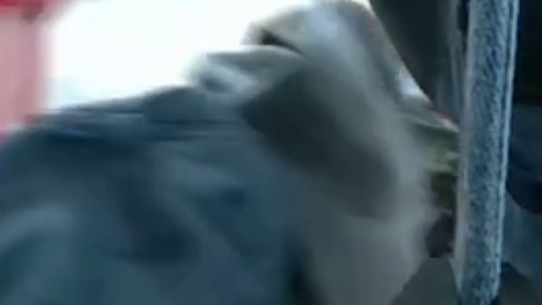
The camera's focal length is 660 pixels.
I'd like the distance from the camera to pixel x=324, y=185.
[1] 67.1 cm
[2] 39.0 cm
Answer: [2]
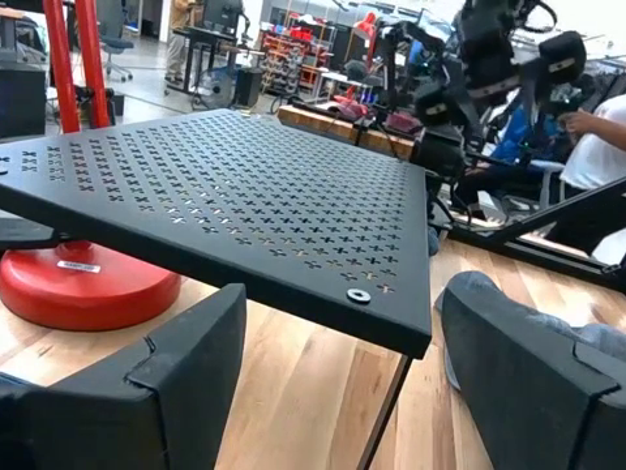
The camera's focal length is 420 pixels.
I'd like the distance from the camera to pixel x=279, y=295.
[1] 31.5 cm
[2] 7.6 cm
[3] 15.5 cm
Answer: [3]
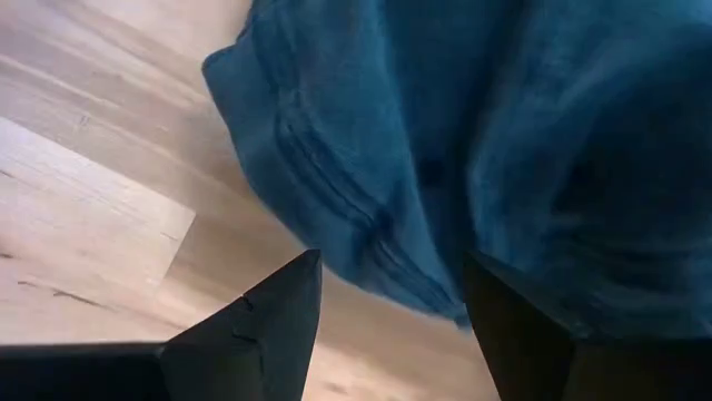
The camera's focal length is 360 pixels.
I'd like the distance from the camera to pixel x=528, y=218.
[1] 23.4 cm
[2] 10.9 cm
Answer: [2]
